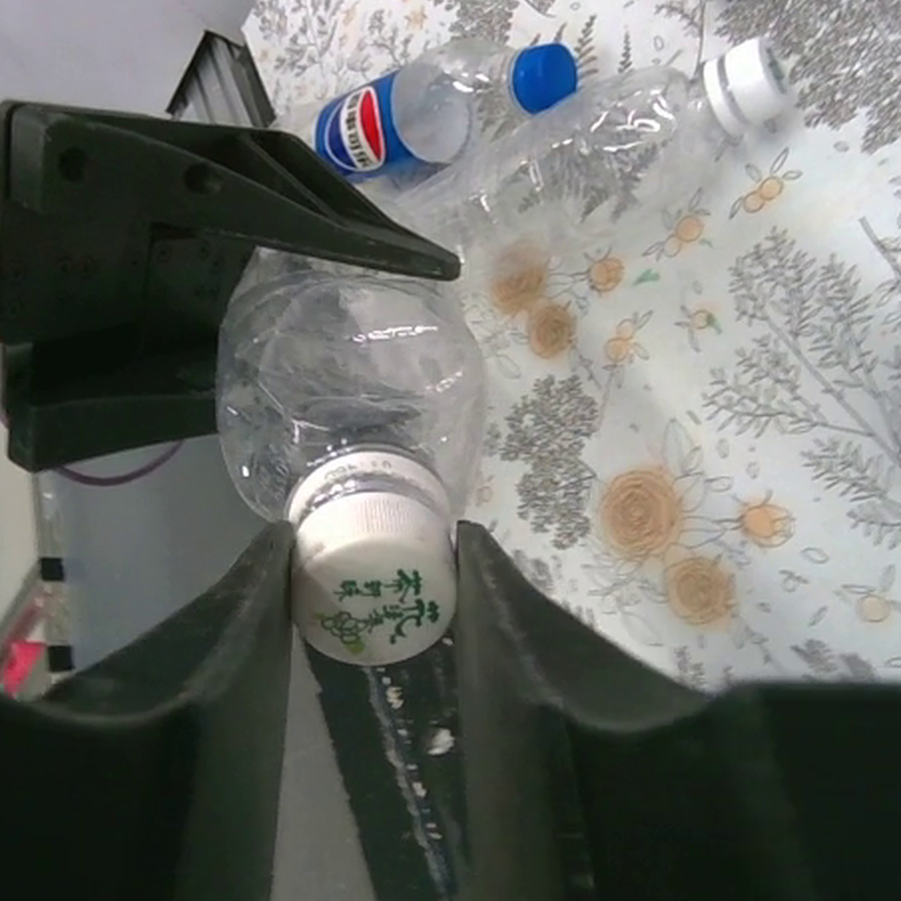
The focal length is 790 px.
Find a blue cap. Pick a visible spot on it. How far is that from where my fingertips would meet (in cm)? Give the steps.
Where the fingertips would meet: pixel (380, 538), depth ≈ 14.9 cm
Blue cap: pixel (543, 70), depth ≈ 36.8 cm
Forward = object depth - fingertip depth = 36.8 - 14.9 = 21.9 cm
Right of the fingertips ≈ 7.5 cm
Down from the fingertips ≈ -19.2 cm
Total distance = √(forward² + right² + down²) = √(21.9² + 7.5² + (-19.2)²) = 30.1 cm
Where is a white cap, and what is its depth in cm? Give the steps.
Position in the image: (748, 90)
Edges: (728, 53), (765, 121)
Apparent size = √((765 - 728)² + (121 - 53)²) = 77 px
Actual size ≈ 2.9 cm
Depth = focal length × actual size / apparent size = 790 × 2.9 / 77 = 29.8 cm
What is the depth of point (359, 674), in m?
0.468
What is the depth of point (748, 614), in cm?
30.1
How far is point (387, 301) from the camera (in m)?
0.195
